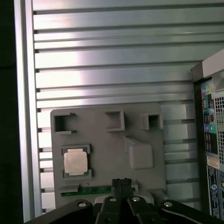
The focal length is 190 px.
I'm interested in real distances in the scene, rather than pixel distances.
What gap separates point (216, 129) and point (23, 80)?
0.372 metres

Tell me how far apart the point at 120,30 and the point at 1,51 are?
3.736ft

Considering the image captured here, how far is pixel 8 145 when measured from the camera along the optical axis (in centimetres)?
117.7

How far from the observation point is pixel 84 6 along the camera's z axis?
1.236 feet

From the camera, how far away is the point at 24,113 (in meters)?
0.365

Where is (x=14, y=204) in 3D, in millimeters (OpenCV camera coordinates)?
(-627, 591, 1157)

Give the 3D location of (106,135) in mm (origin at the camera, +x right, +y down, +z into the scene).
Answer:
(-11, 46, 361)

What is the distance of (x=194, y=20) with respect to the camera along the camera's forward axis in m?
0.382

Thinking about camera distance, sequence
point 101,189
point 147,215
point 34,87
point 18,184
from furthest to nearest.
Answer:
1. point 18,184
2. point 34,87
3. point 101,189
4. point 147,215

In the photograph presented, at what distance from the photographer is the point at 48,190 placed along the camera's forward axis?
360 millimetres

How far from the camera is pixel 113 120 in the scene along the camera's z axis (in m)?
0.363

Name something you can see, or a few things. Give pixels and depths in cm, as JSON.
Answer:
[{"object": "fixture plate", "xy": [101, 136], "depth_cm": 36.1}]

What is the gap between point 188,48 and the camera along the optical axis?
0.380m

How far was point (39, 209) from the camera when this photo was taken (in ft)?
1.171

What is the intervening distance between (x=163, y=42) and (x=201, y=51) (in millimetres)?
81

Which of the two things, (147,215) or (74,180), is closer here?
(147,215)

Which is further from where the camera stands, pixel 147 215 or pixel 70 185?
pixel 70 185

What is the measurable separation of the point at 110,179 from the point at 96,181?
0.027 m
